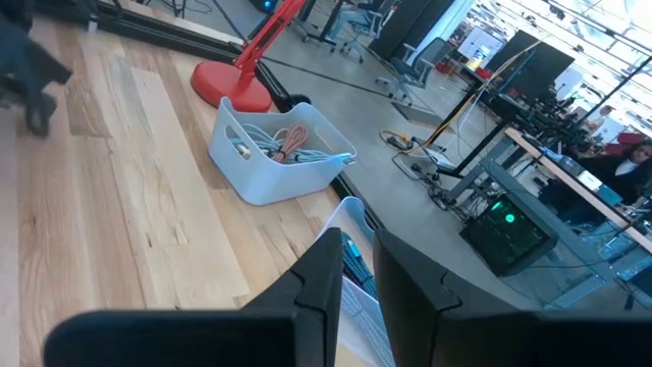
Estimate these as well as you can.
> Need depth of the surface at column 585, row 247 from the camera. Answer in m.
Around 2.365 m
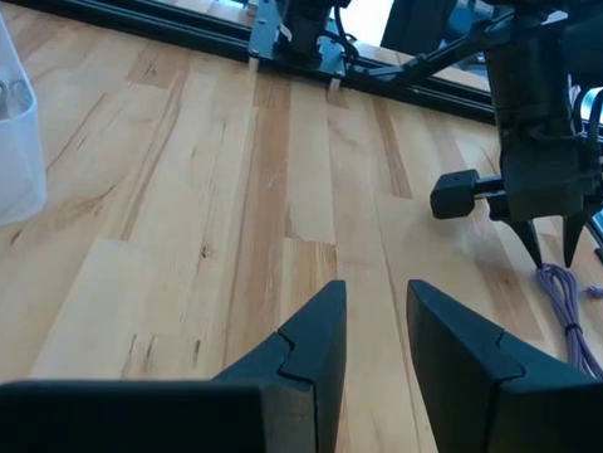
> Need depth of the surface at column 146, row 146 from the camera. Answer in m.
Around 0.381 m
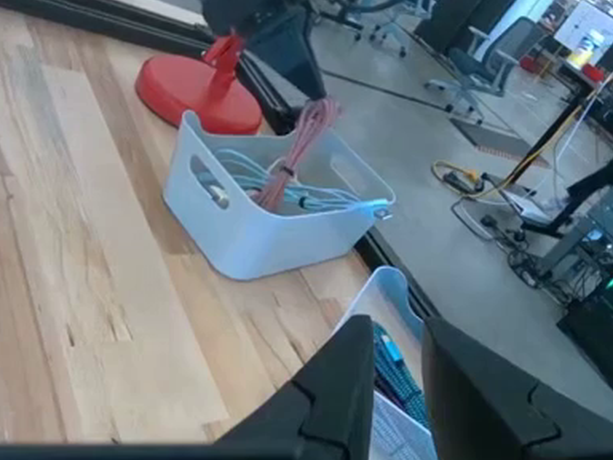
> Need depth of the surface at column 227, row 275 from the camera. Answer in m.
Around 0.440 m
